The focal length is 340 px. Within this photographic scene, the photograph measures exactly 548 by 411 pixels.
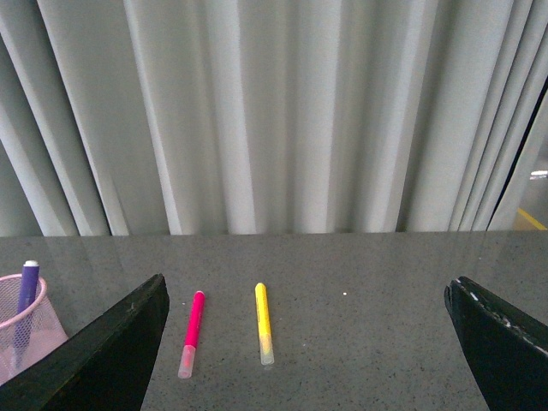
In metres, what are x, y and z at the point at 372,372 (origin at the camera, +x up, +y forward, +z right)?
(-0.189, 0.395, 0.114)

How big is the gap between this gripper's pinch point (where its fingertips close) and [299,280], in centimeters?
45.1

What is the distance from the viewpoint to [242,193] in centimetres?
63.0

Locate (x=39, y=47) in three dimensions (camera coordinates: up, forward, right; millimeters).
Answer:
(237, 493, -343)

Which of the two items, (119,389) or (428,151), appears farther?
(428,151)

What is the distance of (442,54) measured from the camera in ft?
1.728

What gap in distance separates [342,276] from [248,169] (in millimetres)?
239

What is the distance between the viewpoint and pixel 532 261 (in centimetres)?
56.9

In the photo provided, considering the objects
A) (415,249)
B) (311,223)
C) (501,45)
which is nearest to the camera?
(501,45)

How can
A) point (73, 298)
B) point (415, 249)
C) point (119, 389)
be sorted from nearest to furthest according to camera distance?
point (119, 389)
point (73, 298)
point (415, 249)

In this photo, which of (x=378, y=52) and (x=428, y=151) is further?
(x=428, y=151)

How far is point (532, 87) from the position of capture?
502 mm

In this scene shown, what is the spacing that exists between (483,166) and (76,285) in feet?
2.328

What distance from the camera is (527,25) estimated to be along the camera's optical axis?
46.3 cm

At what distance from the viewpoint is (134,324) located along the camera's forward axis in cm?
8.1

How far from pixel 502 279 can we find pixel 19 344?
0.655 meters

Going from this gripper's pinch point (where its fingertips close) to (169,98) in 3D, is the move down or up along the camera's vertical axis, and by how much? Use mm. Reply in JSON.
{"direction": "up", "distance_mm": 200}

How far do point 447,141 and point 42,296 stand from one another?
0.610 m

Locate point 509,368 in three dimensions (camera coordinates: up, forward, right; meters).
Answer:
(-0.036, 0.076, 0.053)

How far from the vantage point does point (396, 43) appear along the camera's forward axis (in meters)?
0.503

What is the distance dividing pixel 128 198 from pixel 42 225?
0.582 ft

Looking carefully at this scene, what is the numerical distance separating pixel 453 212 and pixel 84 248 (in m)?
0.697

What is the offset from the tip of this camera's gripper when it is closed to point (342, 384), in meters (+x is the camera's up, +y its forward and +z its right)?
(-0.175, 0.281, 0.068)

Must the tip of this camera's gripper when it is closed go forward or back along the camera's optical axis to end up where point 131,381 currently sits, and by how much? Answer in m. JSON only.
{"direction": "back", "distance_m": 0.020}

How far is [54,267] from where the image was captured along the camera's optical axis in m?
0.586

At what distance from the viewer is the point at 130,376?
3.17 inches

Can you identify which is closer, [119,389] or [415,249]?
[119,389]
